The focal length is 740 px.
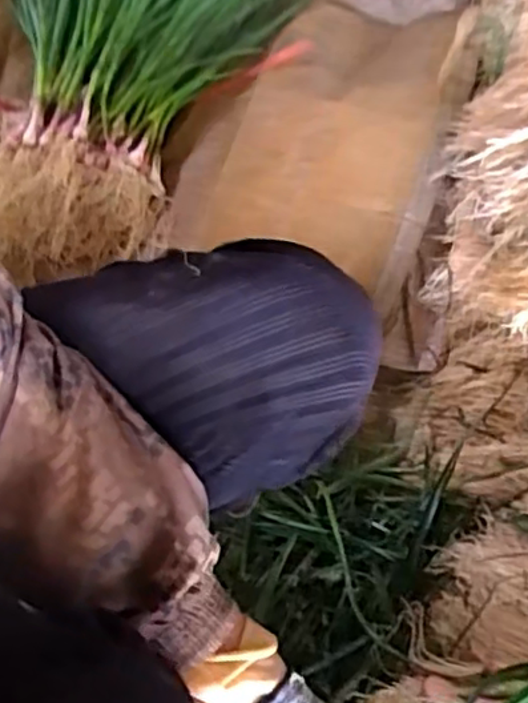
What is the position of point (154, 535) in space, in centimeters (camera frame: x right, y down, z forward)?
(-5.4, 9.0, 36.0)

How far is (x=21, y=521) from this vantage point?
13.30 inches

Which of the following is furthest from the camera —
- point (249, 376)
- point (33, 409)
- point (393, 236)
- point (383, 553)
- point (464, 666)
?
point (393, 236)

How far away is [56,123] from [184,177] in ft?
0.483

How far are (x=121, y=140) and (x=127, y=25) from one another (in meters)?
0.135

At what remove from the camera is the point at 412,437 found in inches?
30.60

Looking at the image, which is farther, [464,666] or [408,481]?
[408,481]

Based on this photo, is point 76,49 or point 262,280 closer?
point 262,280

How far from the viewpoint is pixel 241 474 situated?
1.310 feet

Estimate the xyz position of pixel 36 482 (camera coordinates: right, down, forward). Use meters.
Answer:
(-0.104, 0.060, 0.334)

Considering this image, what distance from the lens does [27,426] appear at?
33.2 cm

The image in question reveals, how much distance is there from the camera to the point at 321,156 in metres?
0.800

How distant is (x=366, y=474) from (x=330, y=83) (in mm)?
446

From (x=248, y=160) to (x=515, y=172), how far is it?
28.3cm

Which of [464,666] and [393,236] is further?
[393,236]

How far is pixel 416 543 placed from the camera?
697 mm

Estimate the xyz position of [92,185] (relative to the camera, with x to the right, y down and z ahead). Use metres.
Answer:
(-0.183, -0.176, 0.781)

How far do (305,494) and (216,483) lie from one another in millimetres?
372

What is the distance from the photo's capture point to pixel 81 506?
1.119 feet

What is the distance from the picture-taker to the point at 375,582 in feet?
2.265

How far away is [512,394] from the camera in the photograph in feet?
2.329

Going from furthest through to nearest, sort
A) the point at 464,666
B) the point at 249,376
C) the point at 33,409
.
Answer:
1. the point at 464,666
2. the point at 249,376
3. the point at 33,409

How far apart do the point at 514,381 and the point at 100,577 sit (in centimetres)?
48.1
